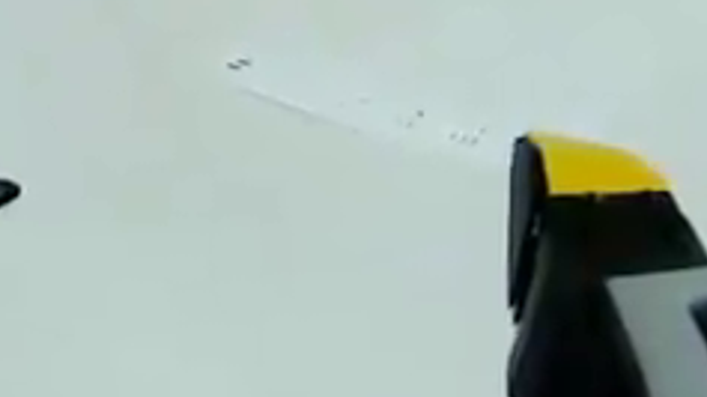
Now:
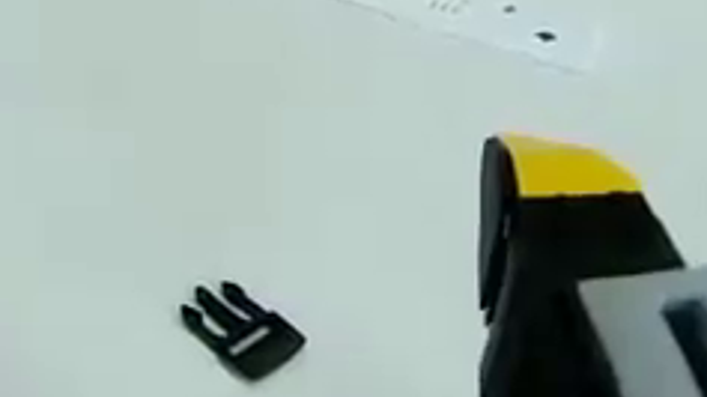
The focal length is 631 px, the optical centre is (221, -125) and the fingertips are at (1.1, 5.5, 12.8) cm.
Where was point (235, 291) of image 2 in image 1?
out of view
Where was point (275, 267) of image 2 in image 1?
out of view
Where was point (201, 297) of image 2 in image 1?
out of view
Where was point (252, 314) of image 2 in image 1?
out of view
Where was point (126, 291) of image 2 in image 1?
out of view
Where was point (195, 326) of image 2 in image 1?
out of view
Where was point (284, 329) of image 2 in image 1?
out of view
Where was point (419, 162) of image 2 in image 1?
[443, 302]
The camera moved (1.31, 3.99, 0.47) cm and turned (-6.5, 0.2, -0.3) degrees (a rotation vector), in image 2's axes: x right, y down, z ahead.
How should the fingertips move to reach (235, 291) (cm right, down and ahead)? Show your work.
In image 1: out of view, so can't triangulate
Estimated depth ~ 15.0 cm
Right of the camera ~ 0.4 cm
Down from the camera ~ 11.7 cm
From the fingertips = (right, down, depth) - fingertips = (0.4, 11.7, 15.0) - (1.1, 5.5, 12.8) = (-0.7, 6.2, 2.2) cm
Would the fingertips close on that exact spot? no
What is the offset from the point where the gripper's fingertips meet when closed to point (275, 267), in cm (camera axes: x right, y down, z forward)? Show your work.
In image 1: out of view, so can't triangulate
Estimated depth ~ 16.6 cm
Right of the camera ~ 1.7 cm
Down from the camera ~ 12.0 cm
From the fingertips = (right, down, depth) - fingertips = (1.7, 12.0, 16.6) - (1.1, 5.5, 12.8) = (0.6, 6.5, 3.8) cm
Would the fingertips close on that exact spot? no
